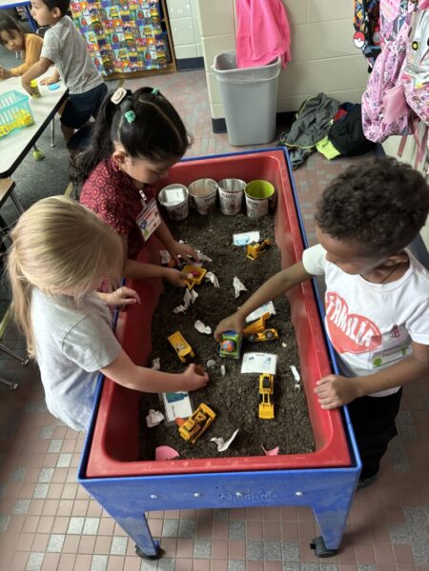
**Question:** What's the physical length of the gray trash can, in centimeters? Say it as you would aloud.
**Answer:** Forty-seven centimetres.

